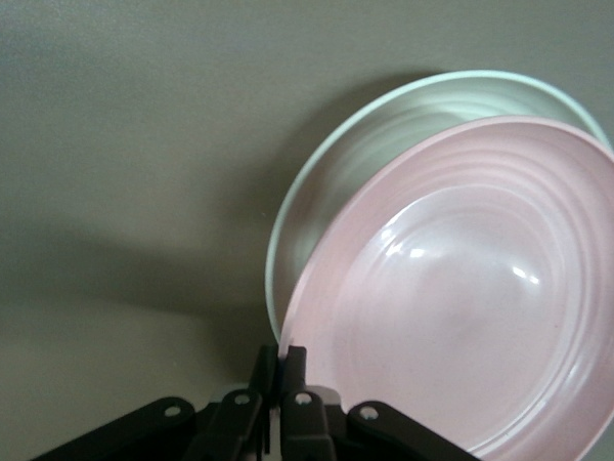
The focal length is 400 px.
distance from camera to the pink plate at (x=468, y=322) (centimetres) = 19.8
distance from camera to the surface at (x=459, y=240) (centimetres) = 18.5
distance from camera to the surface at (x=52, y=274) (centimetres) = 19.5
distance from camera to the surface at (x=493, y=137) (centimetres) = 15.8
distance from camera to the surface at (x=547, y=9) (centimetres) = 19.8
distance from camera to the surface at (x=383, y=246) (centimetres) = 17.7
